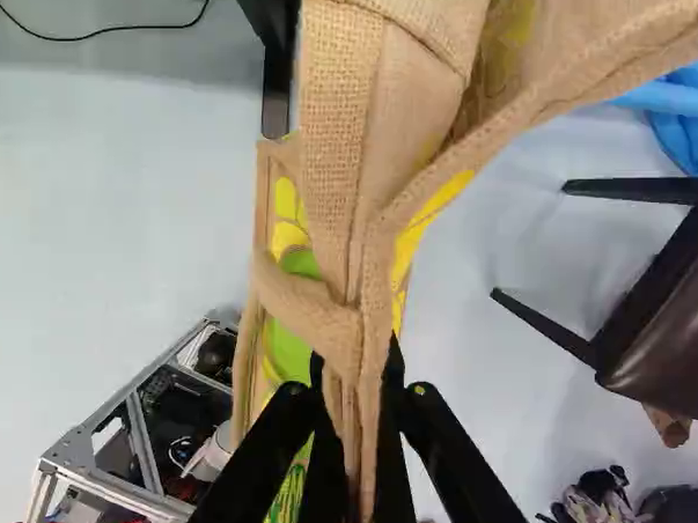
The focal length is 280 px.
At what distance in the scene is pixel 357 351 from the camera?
99mm

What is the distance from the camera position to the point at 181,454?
0.557m

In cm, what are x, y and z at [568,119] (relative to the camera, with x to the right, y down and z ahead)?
(63.8, -41.1, 79.5)

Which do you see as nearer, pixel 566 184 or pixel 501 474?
pixel 566 184

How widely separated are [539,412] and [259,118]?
138.7 centimetres

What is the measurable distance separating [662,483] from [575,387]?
2.714 feet

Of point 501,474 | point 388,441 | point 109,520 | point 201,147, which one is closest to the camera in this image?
point 388,441

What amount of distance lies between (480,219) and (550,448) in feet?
3.247

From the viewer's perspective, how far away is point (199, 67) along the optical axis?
29.60 inches

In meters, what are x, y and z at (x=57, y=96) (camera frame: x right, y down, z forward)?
(-0.793, -0.449, 0.759)

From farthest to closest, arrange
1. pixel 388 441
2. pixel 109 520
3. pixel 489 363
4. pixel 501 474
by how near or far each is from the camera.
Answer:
pixel 501 474 > pixel 489 363 > pixel 109 520 > pixel 388 441

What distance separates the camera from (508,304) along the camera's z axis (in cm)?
80.0

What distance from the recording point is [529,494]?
1099 mm

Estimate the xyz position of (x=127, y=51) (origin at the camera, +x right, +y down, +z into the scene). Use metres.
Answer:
(-0.577, -0.549, 0.741)

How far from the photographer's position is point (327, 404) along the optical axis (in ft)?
0.383

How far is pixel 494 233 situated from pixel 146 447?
95.7cm

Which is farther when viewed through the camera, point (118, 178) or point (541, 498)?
point (541, 498)

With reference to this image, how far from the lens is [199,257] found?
0.860 meters

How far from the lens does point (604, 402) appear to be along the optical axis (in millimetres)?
1002

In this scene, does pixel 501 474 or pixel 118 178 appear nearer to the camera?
pixel 118 178

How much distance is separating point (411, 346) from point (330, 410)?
88.0 centimetres

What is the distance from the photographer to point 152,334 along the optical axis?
912 millimetres

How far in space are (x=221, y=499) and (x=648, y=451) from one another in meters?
1.815
